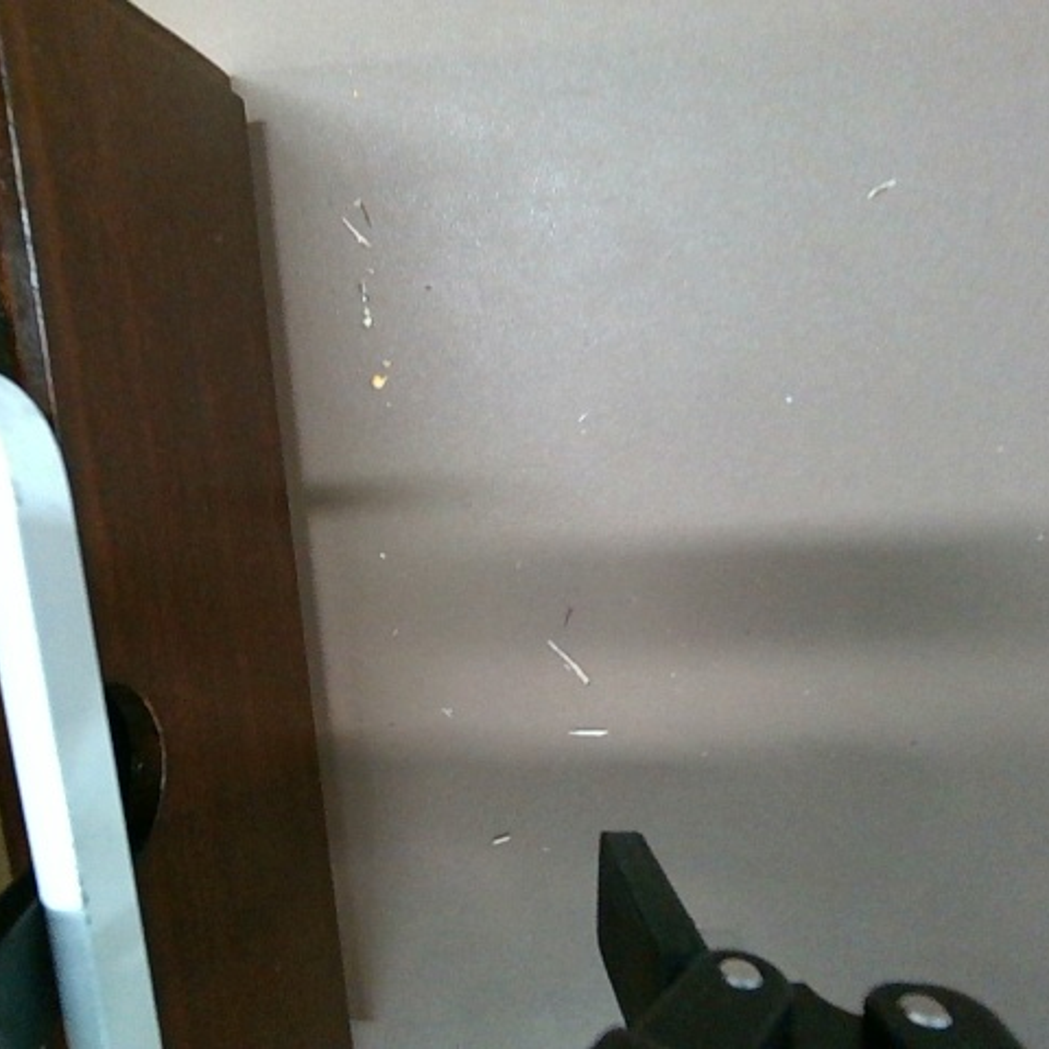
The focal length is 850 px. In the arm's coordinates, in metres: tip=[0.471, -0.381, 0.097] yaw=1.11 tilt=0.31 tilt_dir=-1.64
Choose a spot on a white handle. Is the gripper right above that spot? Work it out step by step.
White handle: pixel (1, 446)
Where the gripper would land: (465, 667)
Gap right in the image: about -0.030 m
Gap up in the image: about 0.085 m
Image right, in the arm's axes = (cos(yaw), sin(yaw)) = (cos(1.11), sin(1.11)) = (0.445, 0.896)
Image up, in the arm's axes = (-sin(yaw), cos(yaw)) = (-0.896, 0.445)
Move = gap right * image right + gap up * image up = -0.030 * (0.445, 0.896) + 0.085 * (-0.896, 0.445) = (-0.090, 0.011) m
Target = tip + move = (0.471, -0.381) + (-0.090, 0.011) = (0.381, -0.370) m
Distance to move = sqrt((-0.090)^2 + 0.011^2) = 0.091 m
Lined up (within 0.02 m)? 0.091 >= 0.02, so no
